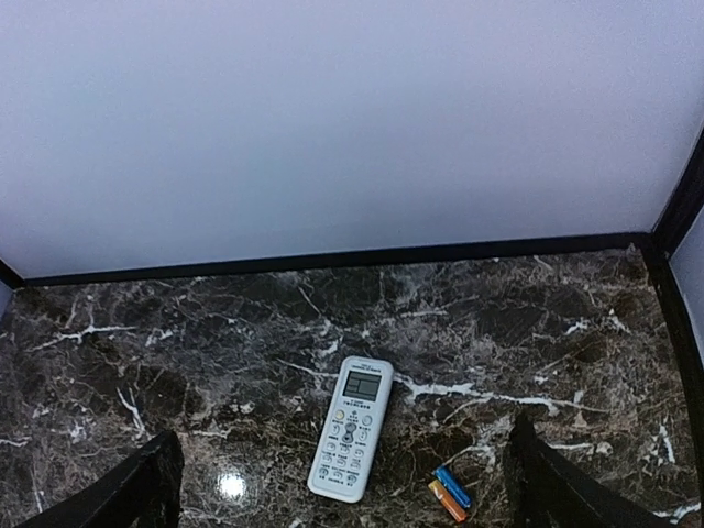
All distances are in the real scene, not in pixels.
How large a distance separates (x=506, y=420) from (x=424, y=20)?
33.8cm

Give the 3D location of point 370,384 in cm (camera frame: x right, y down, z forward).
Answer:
(2.5, 10.7, 32.5)

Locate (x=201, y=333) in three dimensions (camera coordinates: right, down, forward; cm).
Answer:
(-16.8, 8.3, 42.6)

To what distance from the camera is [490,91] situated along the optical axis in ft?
0.912

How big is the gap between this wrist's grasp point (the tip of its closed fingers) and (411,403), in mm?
253

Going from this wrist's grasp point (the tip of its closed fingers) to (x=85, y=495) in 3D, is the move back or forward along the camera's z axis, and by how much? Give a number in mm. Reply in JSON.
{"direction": "back", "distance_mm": 38}

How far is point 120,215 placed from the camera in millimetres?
447

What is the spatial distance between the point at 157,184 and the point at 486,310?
0.391 meters

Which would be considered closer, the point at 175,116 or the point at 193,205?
the point at 175,116

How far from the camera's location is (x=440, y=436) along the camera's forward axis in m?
0.302

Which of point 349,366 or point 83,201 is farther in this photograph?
point 83,201

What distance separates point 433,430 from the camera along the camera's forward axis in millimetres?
307

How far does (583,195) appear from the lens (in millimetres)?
351

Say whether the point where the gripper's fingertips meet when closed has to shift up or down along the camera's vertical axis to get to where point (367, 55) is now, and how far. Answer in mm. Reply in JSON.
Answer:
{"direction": "up", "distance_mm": 218}

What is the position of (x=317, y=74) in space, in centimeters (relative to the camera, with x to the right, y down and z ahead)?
(-2.0, -15.7, 28.4)

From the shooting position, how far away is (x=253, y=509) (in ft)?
0.964

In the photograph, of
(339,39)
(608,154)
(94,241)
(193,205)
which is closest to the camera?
(339,39)

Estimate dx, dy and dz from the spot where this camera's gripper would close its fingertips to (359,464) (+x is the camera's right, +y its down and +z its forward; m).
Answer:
(0.014, 0.114, 0.190)

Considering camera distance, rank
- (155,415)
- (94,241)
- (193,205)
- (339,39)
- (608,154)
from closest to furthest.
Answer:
(339,39) → (608,154) → (155,415) → (193,205) → (94,241)

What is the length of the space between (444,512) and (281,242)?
351 millimetres

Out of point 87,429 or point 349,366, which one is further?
point 87,429

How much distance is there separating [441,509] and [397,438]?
3.03 inches

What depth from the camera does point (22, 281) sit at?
65.0 centimetres

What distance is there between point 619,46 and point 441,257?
0.947 ft

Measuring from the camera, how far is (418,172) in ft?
1.179

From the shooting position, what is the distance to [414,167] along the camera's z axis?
1.166ft

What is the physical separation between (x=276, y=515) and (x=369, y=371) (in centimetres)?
16.2
